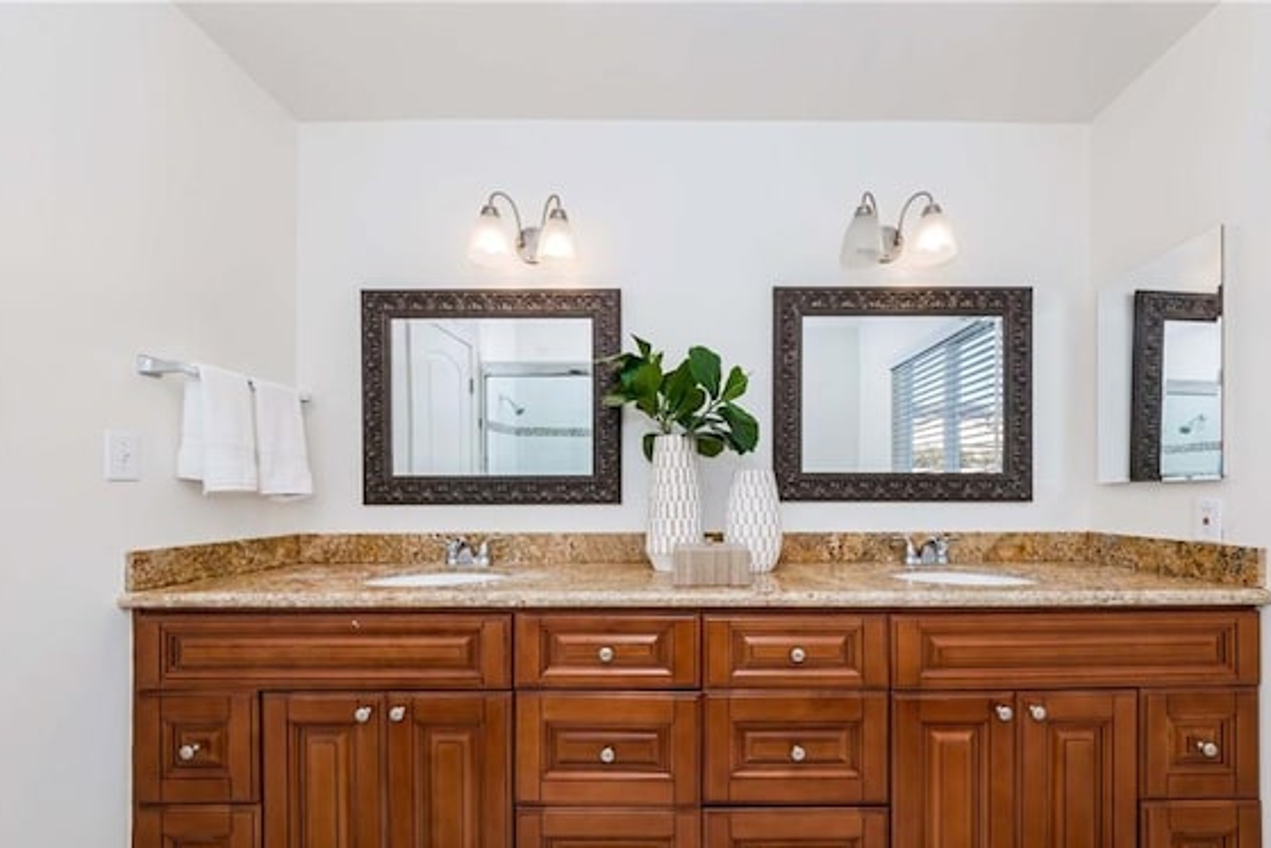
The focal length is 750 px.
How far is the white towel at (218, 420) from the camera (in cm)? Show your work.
Edges: (213, 365), (213, 492)
True size: about 32.0 cm
Size in pixels = 492 - 365 = 127 px
Distance = focal length * true size / size in pixels = 750 * 32.0 / 127 = 189.0 cm
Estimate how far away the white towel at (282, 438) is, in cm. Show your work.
Edges: (280, 383), (286, 496)
True size: about 32.0 cm
Size in pixels = sqrt((286 - 280)^2 + (496 - 383)^2) = 113 px
Distance = focal length * true size / size in pixels = 750 * 32.0 / 113 = 212.4 cm
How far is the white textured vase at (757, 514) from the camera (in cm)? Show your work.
Edges: (751, 466), (756, 574)
True size: about 31.0 cm
Size in pixels = sqrt((756 - 751)^2 + (574 - 466)^2) = 108 px
Distance = focal length * true size / size in pixels = 750 * 31.0 / 108 = 215.3 cm
